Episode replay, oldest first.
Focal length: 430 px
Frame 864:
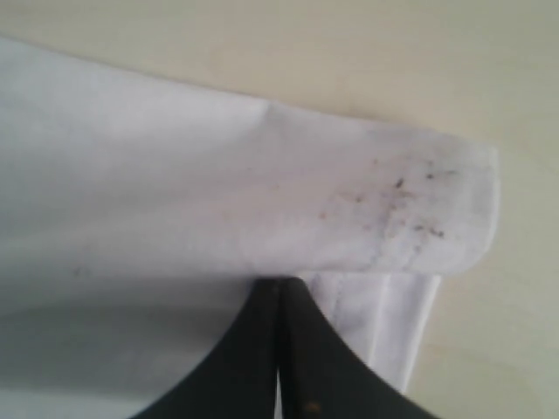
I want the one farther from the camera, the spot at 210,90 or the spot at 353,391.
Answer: The spot at 210,90
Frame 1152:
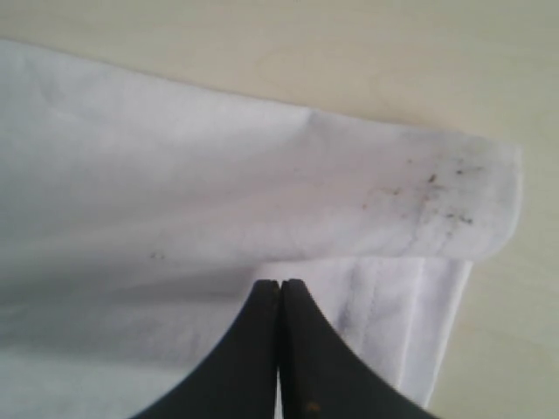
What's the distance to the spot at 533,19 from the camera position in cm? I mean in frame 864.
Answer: 12.2 centimeters
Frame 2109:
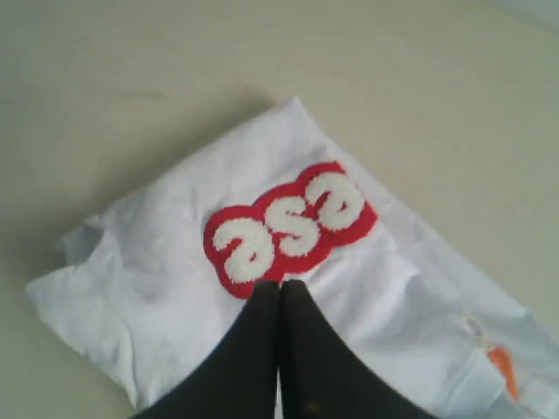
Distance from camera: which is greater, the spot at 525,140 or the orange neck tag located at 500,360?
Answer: The spot at 525,140
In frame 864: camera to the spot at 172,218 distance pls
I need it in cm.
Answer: 11.2 centimeters
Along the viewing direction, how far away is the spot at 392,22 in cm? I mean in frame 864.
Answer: 12.4 centimeters
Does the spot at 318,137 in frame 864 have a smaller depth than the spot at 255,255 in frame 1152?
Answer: Yep
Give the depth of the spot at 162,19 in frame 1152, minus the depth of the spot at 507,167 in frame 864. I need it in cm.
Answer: 2.6 centimeters
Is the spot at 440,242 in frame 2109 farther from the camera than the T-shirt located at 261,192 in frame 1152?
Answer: Yep
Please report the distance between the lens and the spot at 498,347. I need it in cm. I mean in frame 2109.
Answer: 28.7 centimeters
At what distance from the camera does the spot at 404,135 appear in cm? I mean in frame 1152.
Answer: 13.4 centimeters
